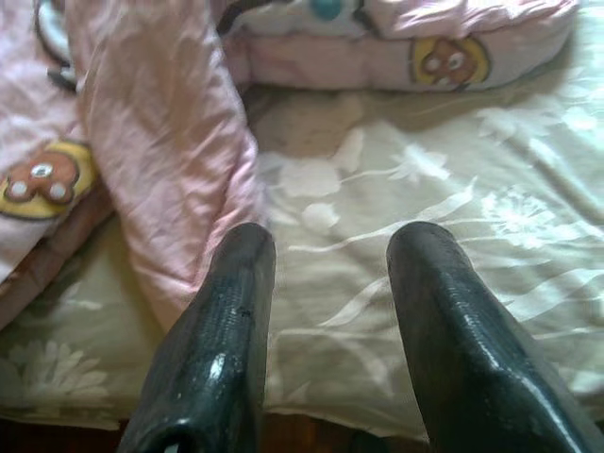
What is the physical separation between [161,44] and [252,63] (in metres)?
0.09

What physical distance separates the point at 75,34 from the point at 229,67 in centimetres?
11.8

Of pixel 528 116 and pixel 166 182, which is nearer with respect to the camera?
pixel 166 182

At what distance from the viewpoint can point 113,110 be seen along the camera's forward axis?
0.27 meters

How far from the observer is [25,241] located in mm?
269

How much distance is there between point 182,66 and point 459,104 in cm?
24.9

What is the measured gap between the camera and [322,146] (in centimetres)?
34.3

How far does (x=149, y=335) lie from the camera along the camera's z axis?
0.966 feet

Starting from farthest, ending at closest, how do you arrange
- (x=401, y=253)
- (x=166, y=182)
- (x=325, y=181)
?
(x=325, y=181) → (x=166, y=182) → (x=401, y=253)

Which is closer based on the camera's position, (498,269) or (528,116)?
(498,269)

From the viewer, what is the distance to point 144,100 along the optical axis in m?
0.27

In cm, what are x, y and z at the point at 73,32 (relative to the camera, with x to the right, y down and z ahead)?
(-17.7, -15.2, 29.7)

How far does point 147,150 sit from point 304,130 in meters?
0.14

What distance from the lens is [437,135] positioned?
1.130 ft

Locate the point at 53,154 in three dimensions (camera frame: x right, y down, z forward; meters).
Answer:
(-0.188, -0.055, 0.290)

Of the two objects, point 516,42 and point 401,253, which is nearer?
point 401,253

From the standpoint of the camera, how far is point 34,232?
0.893 ft

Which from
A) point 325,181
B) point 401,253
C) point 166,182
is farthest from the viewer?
point 325,181

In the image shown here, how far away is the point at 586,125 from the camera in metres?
0.34

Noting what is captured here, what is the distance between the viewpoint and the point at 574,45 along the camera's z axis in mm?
380

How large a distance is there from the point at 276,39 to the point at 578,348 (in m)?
0.34

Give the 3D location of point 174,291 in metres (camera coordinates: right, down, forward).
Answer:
(-0.088, 0.046, 0.268)
